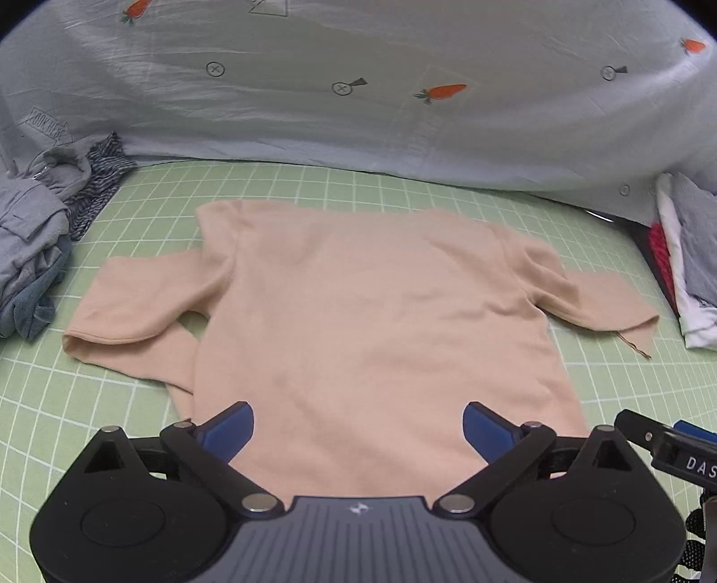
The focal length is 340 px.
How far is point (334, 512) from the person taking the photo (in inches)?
2.32

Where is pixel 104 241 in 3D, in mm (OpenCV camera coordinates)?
(-341, -114, 342)

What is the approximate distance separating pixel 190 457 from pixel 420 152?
1.738 feet

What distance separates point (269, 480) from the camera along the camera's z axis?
222 millimetres

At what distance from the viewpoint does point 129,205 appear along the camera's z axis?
15.37 inches

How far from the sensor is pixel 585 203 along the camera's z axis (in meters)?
0.524

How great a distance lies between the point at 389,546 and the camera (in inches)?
1.98

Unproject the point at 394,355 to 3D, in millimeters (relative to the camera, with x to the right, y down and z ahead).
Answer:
(32, 25, 293)

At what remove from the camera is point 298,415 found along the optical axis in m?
0.253

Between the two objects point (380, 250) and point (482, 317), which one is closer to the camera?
point (482, 317)

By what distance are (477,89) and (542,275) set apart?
28.4 centimetres

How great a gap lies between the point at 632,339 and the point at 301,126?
590 mm

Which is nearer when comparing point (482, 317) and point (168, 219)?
point (482, 317)

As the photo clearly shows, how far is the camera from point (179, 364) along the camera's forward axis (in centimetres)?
26.4

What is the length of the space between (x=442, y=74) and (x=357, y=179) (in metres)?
0.208

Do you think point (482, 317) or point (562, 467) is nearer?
point (562, 467)

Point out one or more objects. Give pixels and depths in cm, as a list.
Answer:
- green grid mat (135, 189): 41.6 cm

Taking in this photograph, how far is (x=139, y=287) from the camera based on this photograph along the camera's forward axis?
1.010 feet
